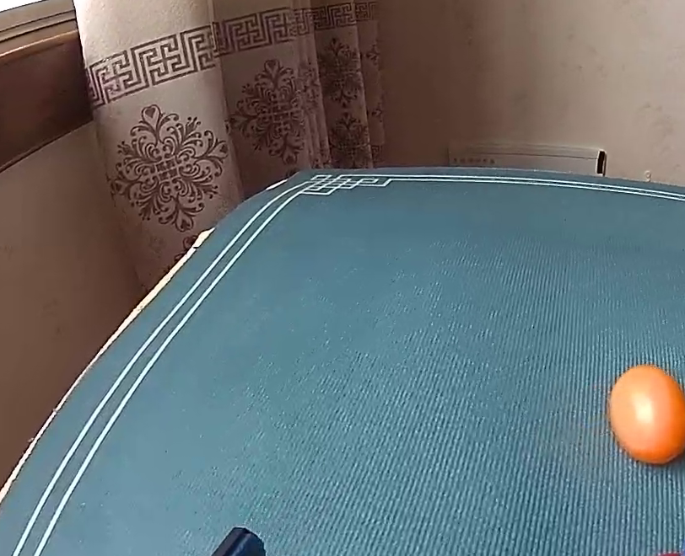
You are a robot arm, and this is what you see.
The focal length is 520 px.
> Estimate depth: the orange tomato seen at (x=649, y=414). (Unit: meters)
0.175 m
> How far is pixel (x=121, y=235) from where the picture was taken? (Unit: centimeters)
59.7 cm
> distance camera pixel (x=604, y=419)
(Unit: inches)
8.2 in
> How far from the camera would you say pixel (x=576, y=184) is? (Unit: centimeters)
43.7 cm
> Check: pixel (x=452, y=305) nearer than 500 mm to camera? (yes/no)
Yes
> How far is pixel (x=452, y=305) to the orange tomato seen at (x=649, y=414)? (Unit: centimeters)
14.0 cm
